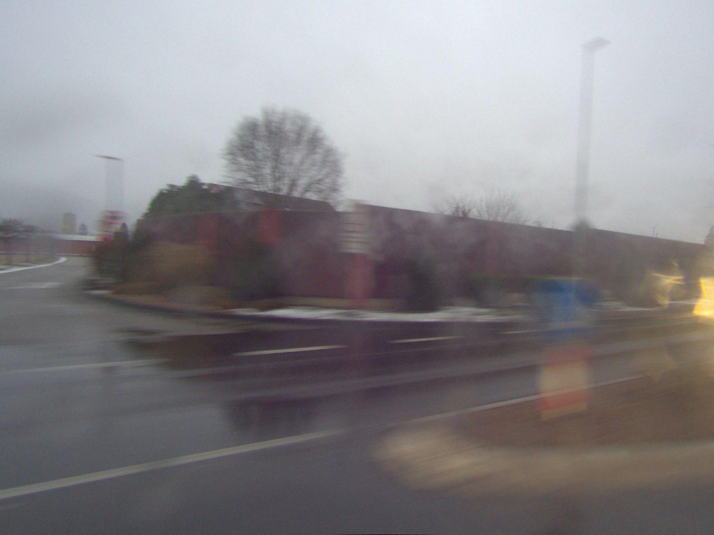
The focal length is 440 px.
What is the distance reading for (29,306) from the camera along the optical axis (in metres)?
12.4

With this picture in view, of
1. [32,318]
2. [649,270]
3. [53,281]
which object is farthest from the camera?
[53,281]

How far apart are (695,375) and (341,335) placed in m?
10.1

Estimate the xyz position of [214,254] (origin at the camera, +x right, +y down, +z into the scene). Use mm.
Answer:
(-4869, -420, 15533)

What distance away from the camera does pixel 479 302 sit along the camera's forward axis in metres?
14.8

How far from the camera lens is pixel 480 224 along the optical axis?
16275 mm

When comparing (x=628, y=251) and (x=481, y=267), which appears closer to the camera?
(x=481, y=267)

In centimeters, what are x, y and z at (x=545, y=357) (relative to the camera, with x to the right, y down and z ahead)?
(588, 271, 1332)

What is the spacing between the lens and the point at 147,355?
49.0ft

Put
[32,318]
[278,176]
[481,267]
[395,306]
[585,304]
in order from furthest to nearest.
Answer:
[278,176]
[481,267]
[395,306]
[32,318]
[585,304]

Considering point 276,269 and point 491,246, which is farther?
point 491,246

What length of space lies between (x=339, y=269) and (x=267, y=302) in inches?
99.8

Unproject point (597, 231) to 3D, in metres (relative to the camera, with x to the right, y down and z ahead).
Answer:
(11.90, -1.73, 21.01)

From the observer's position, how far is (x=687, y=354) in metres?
4.58

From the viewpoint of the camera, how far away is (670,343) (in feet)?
15.1

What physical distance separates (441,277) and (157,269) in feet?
30.8

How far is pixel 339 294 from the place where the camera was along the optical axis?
13.8 metres

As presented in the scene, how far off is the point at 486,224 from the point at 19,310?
574 inches

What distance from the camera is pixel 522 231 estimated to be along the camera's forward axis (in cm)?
1771

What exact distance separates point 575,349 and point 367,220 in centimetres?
858

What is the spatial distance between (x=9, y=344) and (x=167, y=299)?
5.65 m

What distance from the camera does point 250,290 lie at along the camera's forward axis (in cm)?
1274

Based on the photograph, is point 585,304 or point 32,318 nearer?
point 585,304
